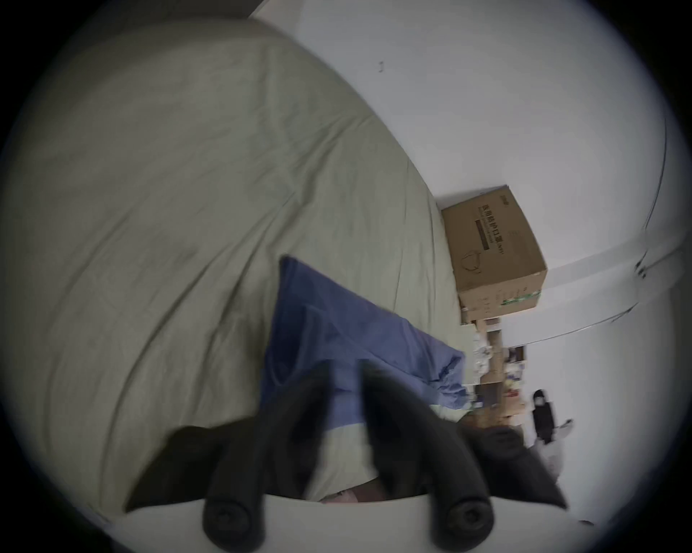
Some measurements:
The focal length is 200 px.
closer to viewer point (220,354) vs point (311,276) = point (220,354)
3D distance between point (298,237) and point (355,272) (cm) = 12
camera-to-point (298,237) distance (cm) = 28
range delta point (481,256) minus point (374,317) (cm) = 53
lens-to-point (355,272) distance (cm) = 36
